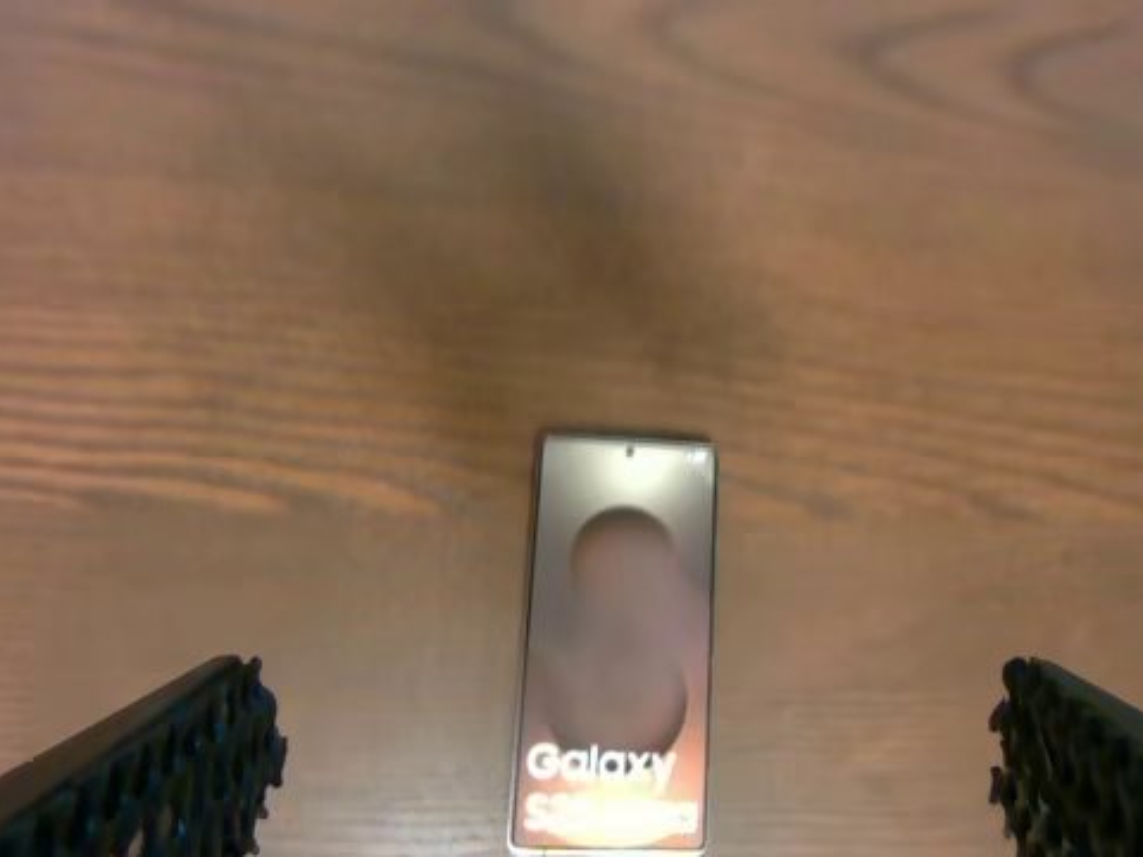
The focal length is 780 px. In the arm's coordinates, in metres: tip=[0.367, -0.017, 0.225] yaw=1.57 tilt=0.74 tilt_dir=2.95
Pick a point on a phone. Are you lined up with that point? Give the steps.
Phone: at (608, 777)
Spot straight below the gripper: (548, 660)
Gap right in the image ≈ 0.026 m
Gap up in the image ≈ -0.044 m
Image right, in the arm's axes = (cos(yaw), sin(yaw)) = (cos(1.57), sin(1.57)) = (0.001, 1.000)
Image up, in the arm's axes = (-sin(yaw), cos(yaw)) = (-1.000, 0.001)
Move = gap right × image right + gap up × image up = 0.026 × (0.001, 1.000) + (-0.044) × (-1.000, 0.001) = (0.044, 0.026) m
Goal = tip + move = (0.367, -0.017) + (0.044, 0.026) = (0.411, 0.009) m
Distance to move = √(0.044² + 0.026²) = 0.051 m
Lined up (within 0.02 m)? 0.051 ≥ 0.02, so no
